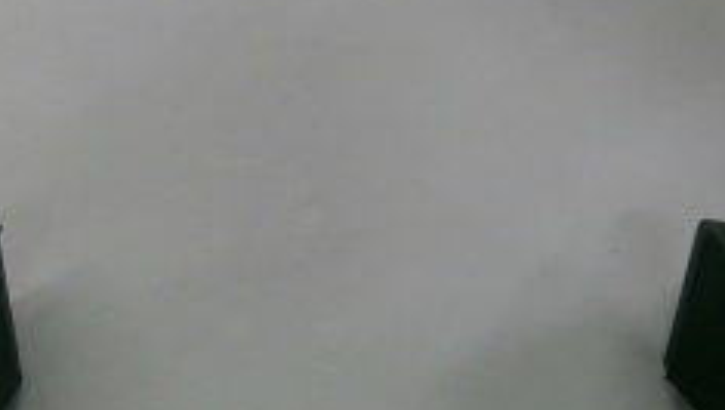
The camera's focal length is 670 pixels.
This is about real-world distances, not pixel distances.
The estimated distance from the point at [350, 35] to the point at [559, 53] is 4 centimeters.
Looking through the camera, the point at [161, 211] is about 11 centimeters away.
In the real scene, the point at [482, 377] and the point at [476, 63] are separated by 6 centimeters, point to point.
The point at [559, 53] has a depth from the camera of 13 centimeters.
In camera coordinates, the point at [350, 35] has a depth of 12 centimeters.
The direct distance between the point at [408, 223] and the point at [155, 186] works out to 4 centimeters.
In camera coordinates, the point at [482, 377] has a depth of 10 centimeters.
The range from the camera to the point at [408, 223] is 11 centimeters.
